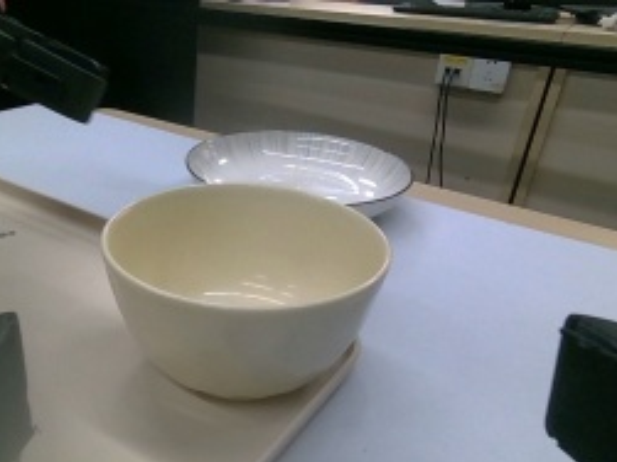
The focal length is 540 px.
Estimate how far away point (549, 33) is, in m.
1.162
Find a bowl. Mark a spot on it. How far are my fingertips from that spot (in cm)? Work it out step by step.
Where the fingertips would meet: pixel (280, 325), depth ≈ 11.2 cm
Bowl: pixel (247, 264), depth ≈ 29.6 cm
Ahead = object depth - fingertip depth = 29.6 - 11.2 = 18.4 cm
Right of the fingertips ≈ -0.4 cm
Down from the fingertips ≈ -2.3 cm
Distance = √(ahead² + right² + down²) = √(18.4² + (-0.4)² + (-2.3)²) = 18.5 cm
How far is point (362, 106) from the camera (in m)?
1.569
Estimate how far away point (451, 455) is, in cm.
21.6
